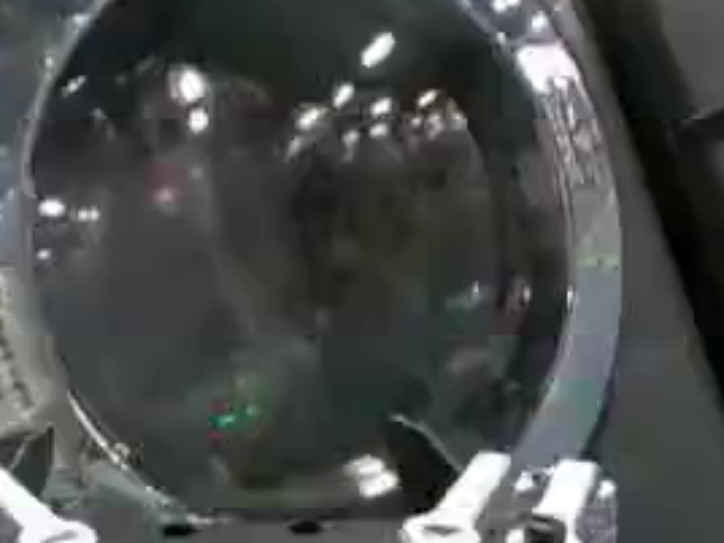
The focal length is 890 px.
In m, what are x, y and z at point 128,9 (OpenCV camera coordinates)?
(-0.166, -0.187, 0.609)

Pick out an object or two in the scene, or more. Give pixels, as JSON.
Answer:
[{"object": "dryer door", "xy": [268, 214]}]

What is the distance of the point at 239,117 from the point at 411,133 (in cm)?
14.3

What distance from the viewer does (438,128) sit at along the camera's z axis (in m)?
0.741

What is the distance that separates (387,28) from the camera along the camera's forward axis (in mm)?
708

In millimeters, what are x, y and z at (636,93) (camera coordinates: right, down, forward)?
(243, -164, 871)

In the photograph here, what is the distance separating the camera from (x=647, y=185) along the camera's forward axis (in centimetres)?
85.8

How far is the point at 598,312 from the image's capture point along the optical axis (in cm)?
73.0

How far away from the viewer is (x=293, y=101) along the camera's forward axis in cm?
70.8

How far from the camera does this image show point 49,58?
56.7 cm

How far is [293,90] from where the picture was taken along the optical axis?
2.316 ft

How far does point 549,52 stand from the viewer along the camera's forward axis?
73.7cm
